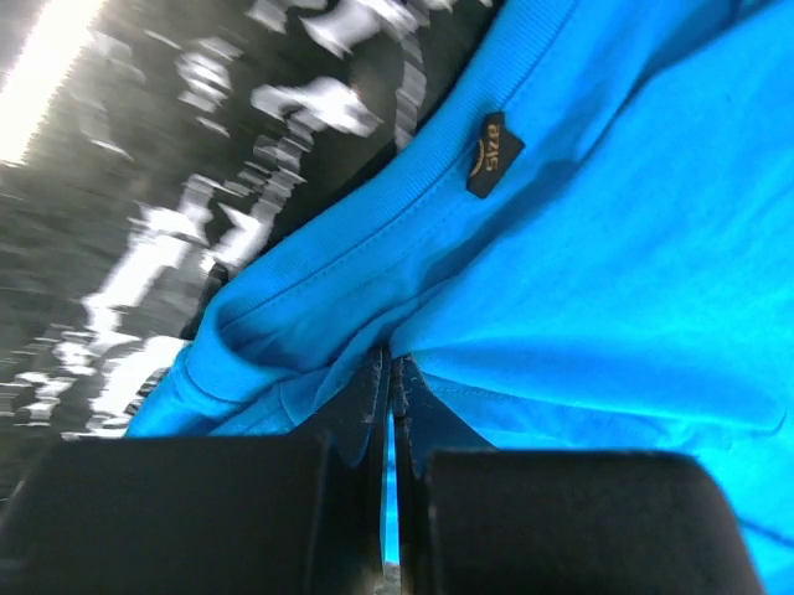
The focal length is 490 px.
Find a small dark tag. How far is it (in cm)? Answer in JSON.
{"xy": [500, 148], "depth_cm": 11.5}
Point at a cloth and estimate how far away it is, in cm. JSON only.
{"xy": [602, 304], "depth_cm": 14.6}
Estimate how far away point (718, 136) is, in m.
0.127
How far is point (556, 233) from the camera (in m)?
0.131
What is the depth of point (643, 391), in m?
0.170
